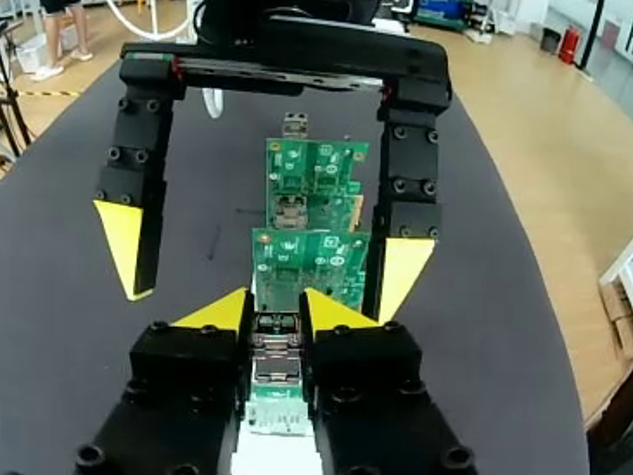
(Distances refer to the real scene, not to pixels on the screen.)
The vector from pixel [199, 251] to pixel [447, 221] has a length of 26 centimetres.
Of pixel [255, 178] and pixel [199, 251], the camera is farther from pixel [255, 178].
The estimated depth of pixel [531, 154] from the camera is 180 centimetres.
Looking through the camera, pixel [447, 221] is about 39 centimetres away.
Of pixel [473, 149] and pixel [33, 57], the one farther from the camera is pixel [33, 57].
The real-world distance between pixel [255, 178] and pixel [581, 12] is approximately 465 centimetres.
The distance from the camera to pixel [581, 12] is 280 centimetres.
